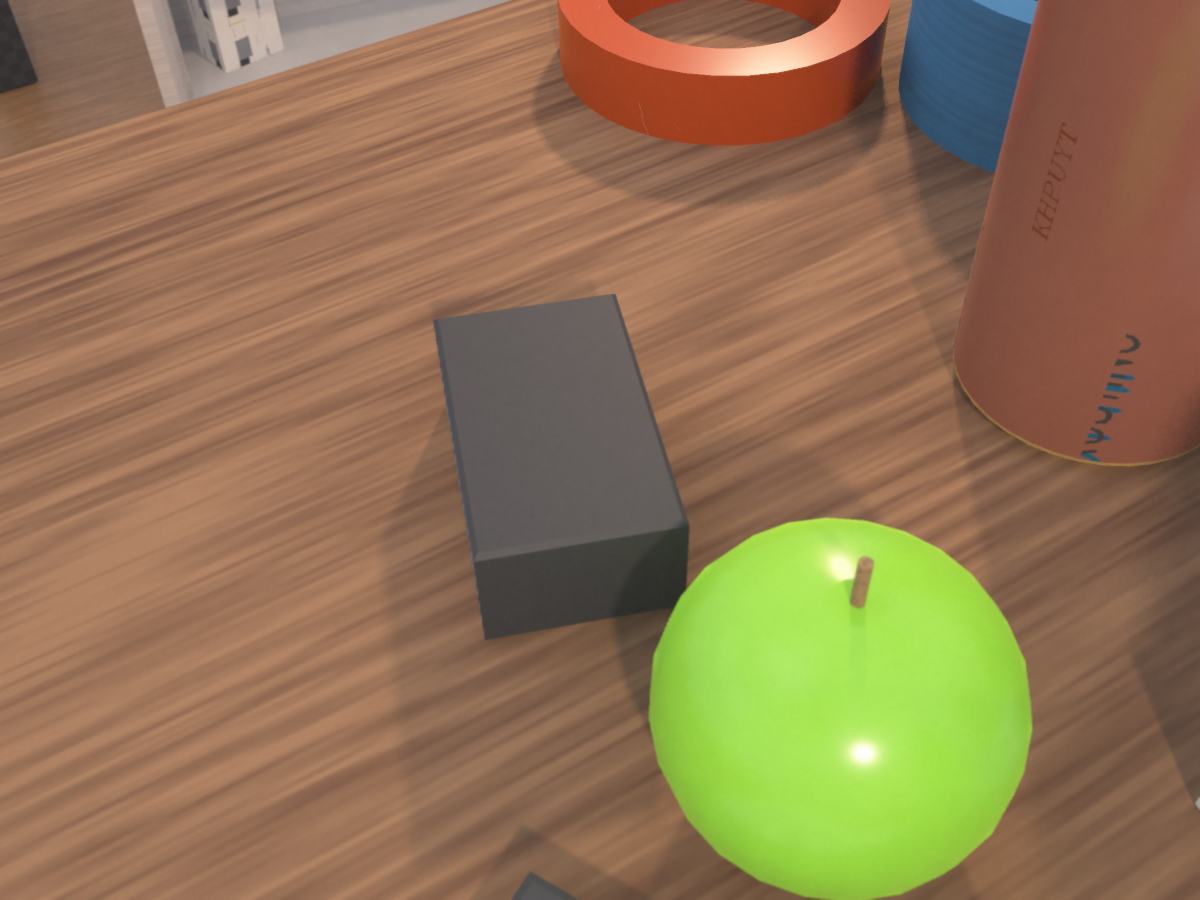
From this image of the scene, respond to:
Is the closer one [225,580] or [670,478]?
[670,478]

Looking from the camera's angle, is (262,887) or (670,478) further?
(670,478)

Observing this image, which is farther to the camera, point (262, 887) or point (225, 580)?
point (225, 580)

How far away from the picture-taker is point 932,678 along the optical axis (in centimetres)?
19.7

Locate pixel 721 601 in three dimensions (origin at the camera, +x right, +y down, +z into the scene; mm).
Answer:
(20, 25, 212)

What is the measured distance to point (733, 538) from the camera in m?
0.290

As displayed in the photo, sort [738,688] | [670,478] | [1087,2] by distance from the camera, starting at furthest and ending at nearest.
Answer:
[670,478]
[1087,2]
[738,688]

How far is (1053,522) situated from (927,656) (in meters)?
0.107

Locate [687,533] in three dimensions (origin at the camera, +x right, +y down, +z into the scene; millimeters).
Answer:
(18, 17, 258)

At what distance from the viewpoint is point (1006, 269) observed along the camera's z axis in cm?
28.3

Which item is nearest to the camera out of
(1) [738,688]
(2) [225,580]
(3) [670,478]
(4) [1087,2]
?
(1) [738,688]

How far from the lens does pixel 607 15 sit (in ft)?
1.319

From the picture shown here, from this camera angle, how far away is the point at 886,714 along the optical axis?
0.638ft

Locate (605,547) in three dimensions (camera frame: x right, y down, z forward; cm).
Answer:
(0.1, 1.9, 25.6)

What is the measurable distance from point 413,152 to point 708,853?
9.49 inches

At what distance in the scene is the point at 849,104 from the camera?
403 millimetres

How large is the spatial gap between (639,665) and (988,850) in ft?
0.249

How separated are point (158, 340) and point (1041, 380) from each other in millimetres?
222

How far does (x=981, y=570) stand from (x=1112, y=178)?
0.087 metres

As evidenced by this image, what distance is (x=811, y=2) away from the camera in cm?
43.8

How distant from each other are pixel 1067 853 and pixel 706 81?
0.238m

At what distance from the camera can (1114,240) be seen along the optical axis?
0.256 m

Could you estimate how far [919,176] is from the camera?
38.2 cm
